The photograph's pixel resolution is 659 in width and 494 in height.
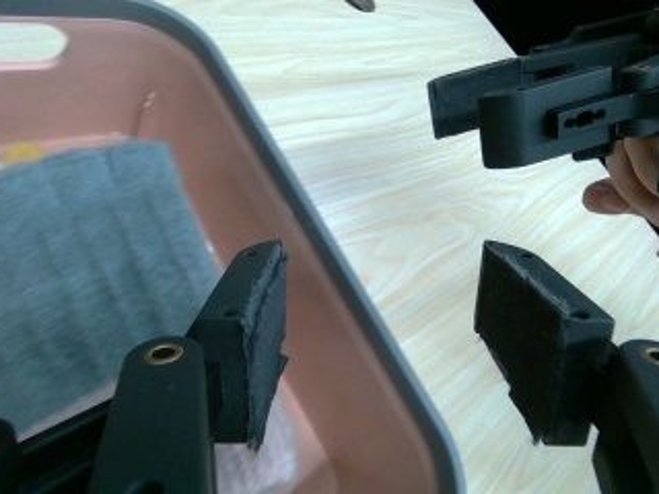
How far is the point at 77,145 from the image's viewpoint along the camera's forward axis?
0.250 metres

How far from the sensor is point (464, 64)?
1.710 ft

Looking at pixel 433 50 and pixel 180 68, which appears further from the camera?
pixel 433 50

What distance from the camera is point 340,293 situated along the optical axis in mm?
192

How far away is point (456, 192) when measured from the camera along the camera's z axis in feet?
1.318

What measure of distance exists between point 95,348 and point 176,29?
6.12 inches

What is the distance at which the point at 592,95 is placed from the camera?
5.25 inches

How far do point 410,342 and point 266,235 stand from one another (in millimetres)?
137

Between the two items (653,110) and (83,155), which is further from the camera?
(83,155)

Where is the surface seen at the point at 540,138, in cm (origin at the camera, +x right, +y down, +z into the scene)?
(6.5, -3.3, 13.5)

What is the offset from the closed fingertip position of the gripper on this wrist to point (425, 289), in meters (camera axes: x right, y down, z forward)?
(0.058, 0.024, 0.216)

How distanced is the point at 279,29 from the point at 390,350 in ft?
1.061

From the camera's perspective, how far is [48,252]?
0.518ft

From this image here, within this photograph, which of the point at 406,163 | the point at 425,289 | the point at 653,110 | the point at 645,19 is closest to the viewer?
the point at 653,110

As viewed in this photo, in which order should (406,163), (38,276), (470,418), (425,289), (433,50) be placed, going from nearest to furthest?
(38,276) → (470,418) → (425,289) → (406,163) → (433,50)

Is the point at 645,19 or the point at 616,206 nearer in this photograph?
the point at 645,19

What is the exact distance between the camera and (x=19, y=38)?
27.3cm

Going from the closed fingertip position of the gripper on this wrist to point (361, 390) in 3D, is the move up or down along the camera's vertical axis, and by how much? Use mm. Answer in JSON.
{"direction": "down", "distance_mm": 56}

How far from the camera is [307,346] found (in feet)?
0.721

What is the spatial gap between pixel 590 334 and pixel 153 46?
232 mm

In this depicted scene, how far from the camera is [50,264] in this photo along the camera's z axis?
0.507 feet

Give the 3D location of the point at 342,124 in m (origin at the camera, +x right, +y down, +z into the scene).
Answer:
(0.012, -0.102, 0.373)

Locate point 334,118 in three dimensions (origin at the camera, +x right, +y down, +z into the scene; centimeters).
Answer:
(0.5, -10.7, 37.2)

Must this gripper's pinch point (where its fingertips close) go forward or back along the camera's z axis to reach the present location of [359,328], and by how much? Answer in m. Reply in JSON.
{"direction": "forward", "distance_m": 0.076}

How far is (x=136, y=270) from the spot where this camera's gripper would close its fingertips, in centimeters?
8.8

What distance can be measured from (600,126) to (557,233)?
13.68 inches

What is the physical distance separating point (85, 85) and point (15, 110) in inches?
1.33
